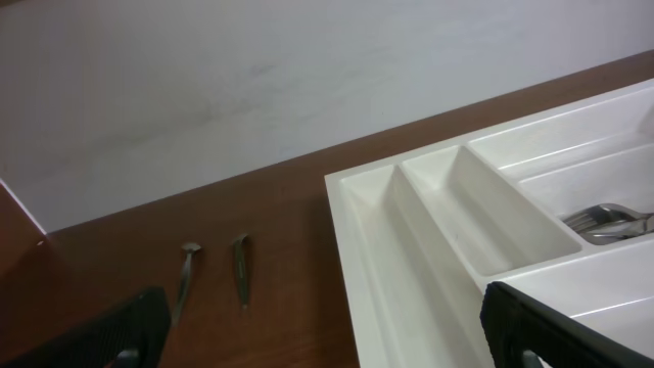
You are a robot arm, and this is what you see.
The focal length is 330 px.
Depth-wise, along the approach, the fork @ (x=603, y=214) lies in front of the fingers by 18.6 cm.
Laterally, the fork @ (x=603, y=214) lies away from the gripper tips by 25.0 cm right.
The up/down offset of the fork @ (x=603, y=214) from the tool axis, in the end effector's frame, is 8.3 cm down.
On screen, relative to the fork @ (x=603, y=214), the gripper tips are lower.
